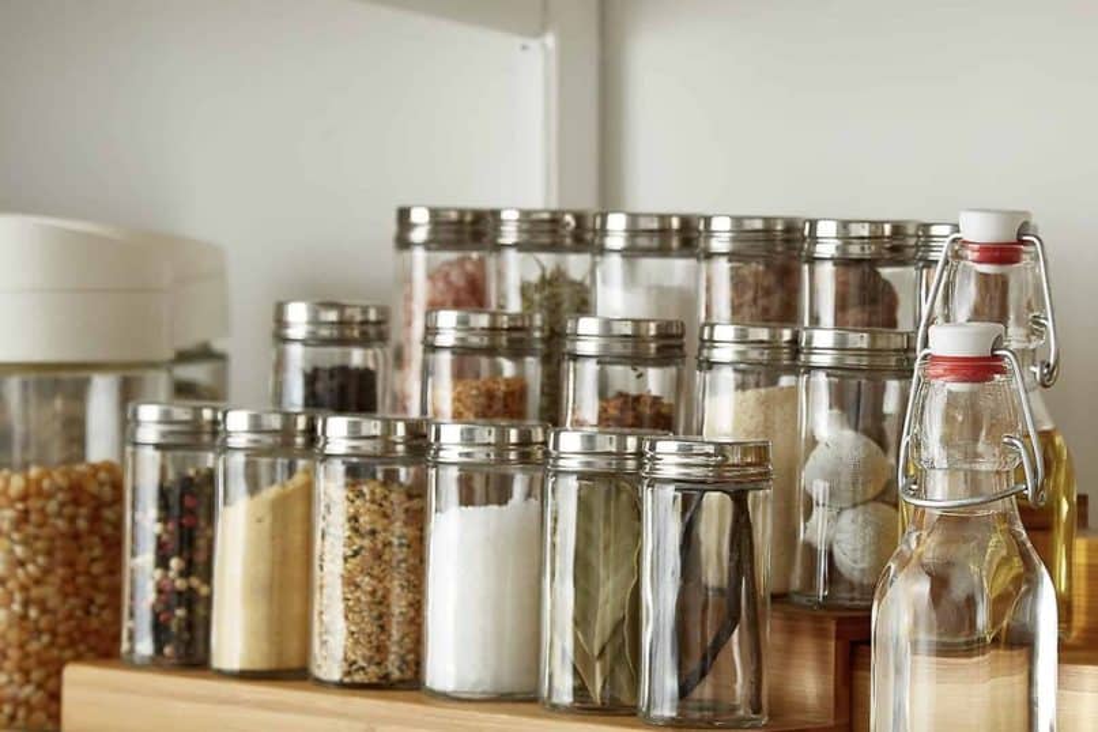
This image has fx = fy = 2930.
What's the overall length of the silver jar lid at (709, 461)?
A: 7.3 centimetres B: 4.5 centimetres C: 11.8 centimetres
Answer:
B
What's the overall length of the jar of black peppercorn at (168, 534)?
A: 5.4 centimetres B: 10.6 centimetres
Answer:
B
